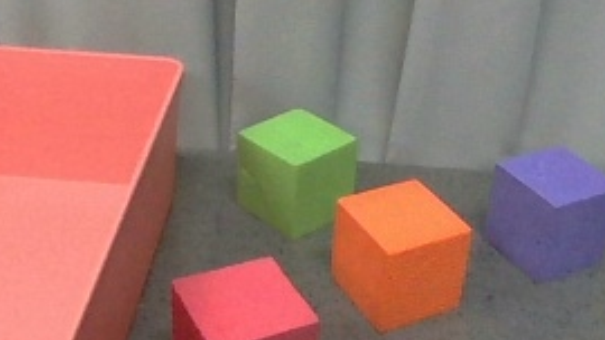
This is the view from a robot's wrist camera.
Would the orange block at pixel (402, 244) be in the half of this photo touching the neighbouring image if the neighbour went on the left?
No.
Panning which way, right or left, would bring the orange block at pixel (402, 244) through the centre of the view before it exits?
Right.
